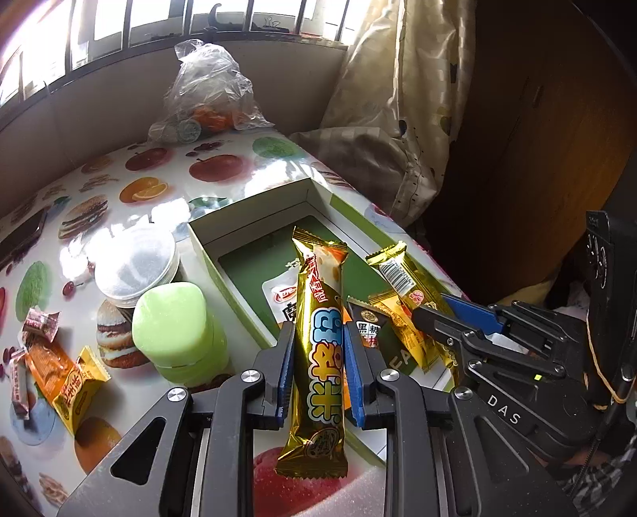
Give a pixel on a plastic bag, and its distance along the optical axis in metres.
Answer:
(210,92), 0.310 metres

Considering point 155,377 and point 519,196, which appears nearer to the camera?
point 155,377

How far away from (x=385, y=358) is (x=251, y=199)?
192 mm

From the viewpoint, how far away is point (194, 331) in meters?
0.113

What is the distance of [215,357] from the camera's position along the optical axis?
13.1 cm

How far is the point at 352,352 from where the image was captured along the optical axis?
0.094 metres

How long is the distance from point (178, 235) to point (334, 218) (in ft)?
0.566

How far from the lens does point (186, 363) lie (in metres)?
0.113

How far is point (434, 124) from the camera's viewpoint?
0.484 m

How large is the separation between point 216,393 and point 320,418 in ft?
0.144

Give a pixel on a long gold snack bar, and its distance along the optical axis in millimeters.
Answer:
[318, 338], 107 millimeters

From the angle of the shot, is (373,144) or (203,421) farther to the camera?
(373,144)

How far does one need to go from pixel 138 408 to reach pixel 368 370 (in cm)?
17.1

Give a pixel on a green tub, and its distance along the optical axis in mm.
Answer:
(174, 325), 112 mm

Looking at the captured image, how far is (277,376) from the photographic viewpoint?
0.261 ft

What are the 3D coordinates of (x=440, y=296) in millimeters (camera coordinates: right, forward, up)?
(92, 165, -22)

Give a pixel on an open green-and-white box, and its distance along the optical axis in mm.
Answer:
[254,214], 245 mm

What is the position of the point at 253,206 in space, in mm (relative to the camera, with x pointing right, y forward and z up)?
(-64, 238, 62)

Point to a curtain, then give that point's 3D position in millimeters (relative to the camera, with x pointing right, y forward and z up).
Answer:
[402, 119], at (203, 475, 349)

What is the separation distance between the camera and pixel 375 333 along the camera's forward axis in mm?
173

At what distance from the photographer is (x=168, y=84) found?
34.1 centimetres

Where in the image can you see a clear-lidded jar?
[135, 266]

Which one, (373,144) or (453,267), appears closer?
(373,144)
